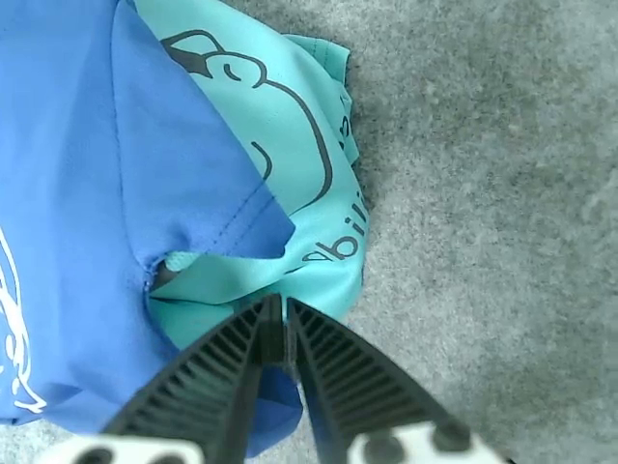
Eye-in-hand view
Prompt: Guess how far pixel [512, 371] is from the lens. Tell me briefly.
Response: I'd estimate 24.4 centimetres.

Prompt: Camera distance of the teal shirt at pixel [290, 165]? Tell me briefly.
Response: Somewhere near 16.1 centimetres.

Prompt: camera to pixel [71, 17] distance pls
Tell me briefly.
Response: I'd estimate 15.5 centimetres.

Prompt: Could you tell me how far apart the teal shirt at pixel [290, 165] and pixel [171, 143] really are? Tell me briefly.
Response: Somewhere around 4.3 centimetres.

Prompt: What's the depth to pixel [182, 342]? Tell me briefly.
Response: Looks like 17.2 centimetres.

Prompt: how far past pixel [33, 191] is pixel [369, 28], depth-wise
Tell me briefly.
Response: Approximately 7.6 centimetres.

Prompt: What's the distance to pixel [171, 143] from the camera position? Tell me briefly.
Response: Depth: 13.7 centimetres.

